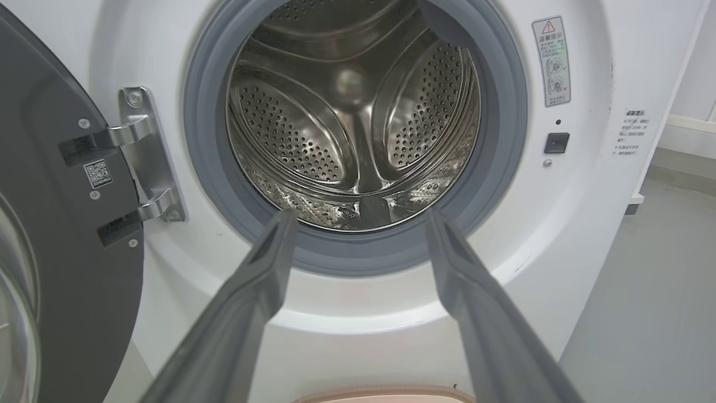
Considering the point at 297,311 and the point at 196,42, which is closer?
the point at 196,42

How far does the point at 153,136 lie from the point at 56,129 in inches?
3.30

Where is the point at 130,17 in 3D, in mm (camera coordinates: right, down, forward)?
(-194, -156, 274)

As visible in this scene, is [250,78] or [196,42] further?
[250,78]

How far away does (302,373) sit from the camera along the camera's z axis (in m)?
0.477

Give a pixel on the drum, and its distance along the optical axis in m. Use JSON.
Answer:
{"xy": [356, 101], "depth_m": 0.700}

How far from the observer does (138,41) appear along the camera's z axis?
285 mm

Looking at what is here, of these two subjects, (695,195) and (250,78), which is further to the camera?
(695,195)

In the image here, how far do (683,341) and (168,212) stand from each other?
38.88 inches

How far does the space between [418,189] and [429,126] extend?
0.145 metres

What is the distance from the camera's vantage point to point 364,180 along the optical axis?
2.527ft

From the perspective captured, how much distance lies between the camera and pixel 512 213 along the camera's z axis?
38.1cm

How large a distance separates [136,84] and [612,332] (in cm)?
93.6

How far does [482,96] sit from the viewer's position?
353 mm

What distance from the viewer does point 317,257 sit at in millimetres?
405

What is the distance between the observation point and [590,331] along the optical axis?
688 mm

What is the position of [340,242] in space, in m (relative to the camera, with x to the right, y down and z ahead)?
(-0.024, 0.056, 0.444)

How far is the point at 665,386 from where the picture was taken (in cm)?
57.0
